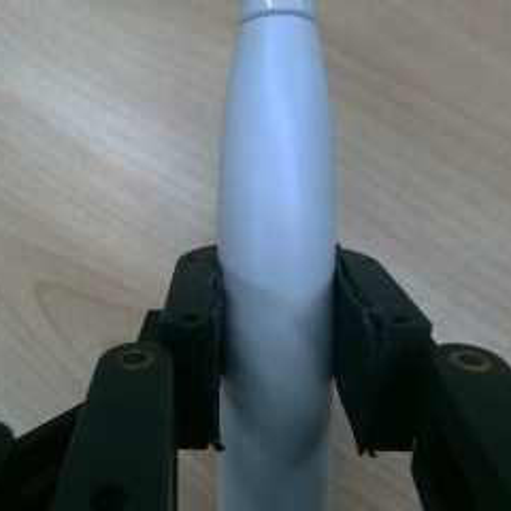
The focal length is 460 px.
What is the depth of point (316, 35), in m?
0.096
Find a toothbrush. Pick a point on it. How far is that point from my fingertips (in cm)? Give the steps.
Where the fingertips would meet: pixel (270, 282), depth ≈ 11.2 cm
Toothbrush: pixel (273, 213), depth ≈ 8.9 cm
Ahead = object depth − fingertip depth = 8.9 − 11.2 = -2.3 cm
Right of the fingertips ≈ -0.1 cm
Down from the fingertips ≈ -1.4 cm
Straight-line distance = √(ahead² + right² + down²) = √((-2.3)² + (-0.1)² + (-1.4)²) = 2.7 cm
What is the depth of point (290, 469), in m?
0.092
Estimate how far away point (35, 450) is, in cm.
6.4
